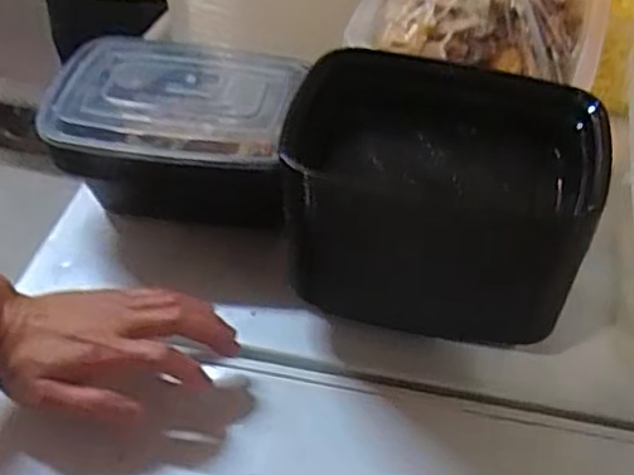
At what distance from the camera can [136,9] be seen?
0.94m

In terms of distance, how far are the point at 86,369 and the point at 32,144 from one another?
5.525 ft

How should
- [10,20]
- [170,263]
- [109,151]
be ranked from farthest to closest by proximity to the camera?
[10,20], [170,263], [109,151]

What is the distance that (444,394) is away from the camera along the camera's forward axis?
53.0 centimetres

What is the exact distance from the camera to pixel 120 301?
0.52m

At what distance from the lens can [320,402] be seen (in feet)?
1.73

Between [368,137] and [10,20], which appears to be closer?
[368,137]

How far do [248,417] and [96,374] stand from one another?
108 millimetres

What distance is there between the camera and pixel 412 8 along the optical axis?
57.8 cm

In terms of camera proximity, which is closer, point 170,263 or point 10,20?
point 170,263

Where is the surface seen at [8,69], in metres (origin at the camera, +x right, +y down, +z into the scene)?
(-0.741, -0.407, 1.861)

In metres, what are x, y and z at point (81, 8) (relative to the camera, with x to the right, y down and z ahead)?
(-0.305, -0.302, 0.998)

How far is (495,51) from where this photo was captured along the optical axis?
1.864 ft

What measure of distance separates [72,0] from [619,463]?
88.1 centimetres

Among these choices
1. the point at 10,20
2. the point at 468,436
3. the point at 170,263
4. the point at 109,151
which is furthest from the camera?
the point at 10,20

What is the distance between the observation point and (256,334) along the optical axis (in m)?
0.57

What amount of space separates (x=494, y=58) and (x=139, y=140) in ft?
0.96

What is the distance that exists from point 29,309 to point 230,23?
364mm

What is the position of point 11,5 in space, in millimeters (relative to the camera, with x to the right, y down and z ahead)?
(-686, -529, 1749)

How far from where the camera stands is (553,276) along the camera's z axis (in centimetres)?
46.1

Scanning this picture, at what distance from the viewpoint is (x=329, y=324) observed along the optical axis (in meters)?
0.58

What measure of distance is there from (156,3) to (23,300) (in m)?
0.52

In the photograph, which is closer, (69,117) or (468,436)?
(468,436)
